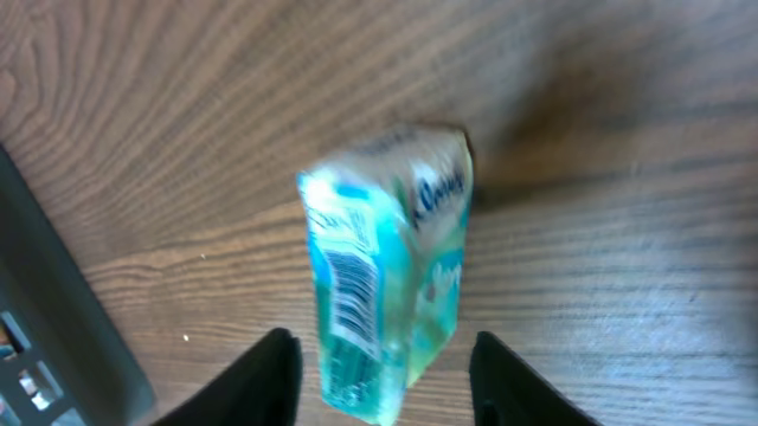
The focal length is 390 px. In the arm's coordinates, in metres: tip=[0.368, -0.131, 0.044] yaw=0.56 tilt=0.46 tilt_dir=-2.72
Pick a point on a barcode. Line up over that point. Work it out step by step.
Barcode: at (353, 270)
Spot straight below the gripper: (376, 349)
Error right in the image ≈ -0.003 m
Error up in the image ≈ 0.025 m
Image right, in the arm's axes = (cos(yaw), sin(yaw)) = (cos(0.56), sin(0.56)) = (0.847, 0.531)
Image up, in the arm's axes = (-sin(yaw), cos(yaw)) = (-0.531, 0.847)
Move = error right * image right + error up * image up = -0.003 * (0.847, 0.531) + 0.025 * (-0.531, 0.847) = (-0.016, 0.020) m
New position = tip + move = (0.368, -0.131) + (-0.016, 0.020) = (0.352, -0.111) m
Distance to move = sqrt((-0.016)^2 + 0.020^2) = 0.026 m
Already lined up (within 0.02 m)? 0.026 >= 0.02, so no
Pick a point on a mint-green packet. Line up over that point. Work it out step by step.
Mint-green packet: at (385, 193)
Spot straight below the gripper: (376, 349)
Error right in the image ≈ 0.003 m
Error up in the image ≈ 0.043 m
Image right, in the arm's axes = (cos(yaw), sin(yaw)) = (cos(0.56), sin(0.56)) = (0.847, 0.531)
Image up, in the arm's axes = (-sin(yaw), cos(yaw)) = (-0.531, 0.847)
Move = error right * image right + error up * image up = 0.003 * (0.847, 0.531) + 0.043 * (-0.531, 0.847) = (-0.020, 0.038) m
New position = tip + move = (0.368, -0.131) + (-0.020, 0.038) = (0.348, -0.093) m
Distance to move = sqrt((-0.020)^2 + 0.038^2) = 0.043 m
Already lined up (within 0.02 m)? 0.043 >= 0.02, so no
